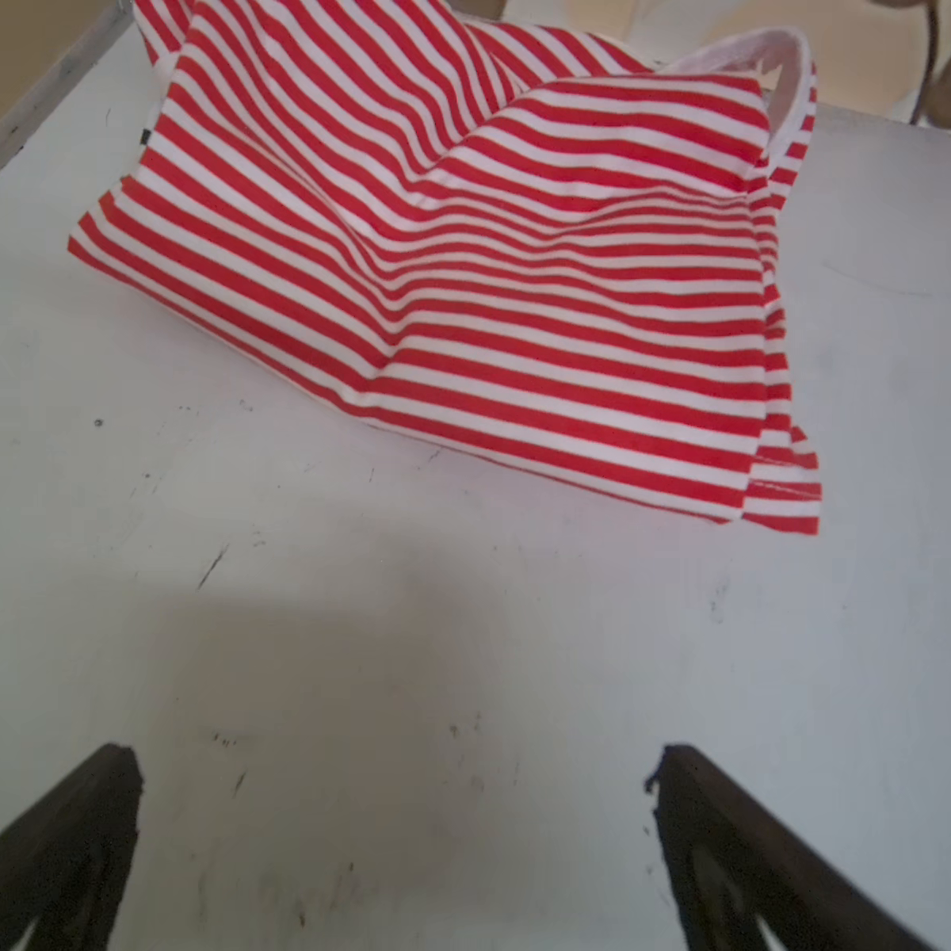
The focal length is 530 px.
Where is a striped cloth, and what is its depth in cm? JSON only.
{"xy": [461, 215], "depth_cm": 19.9}
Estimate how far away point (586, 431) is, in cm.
15.8
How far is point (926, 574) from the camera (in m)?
0.18
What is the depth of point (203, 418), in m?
0.19
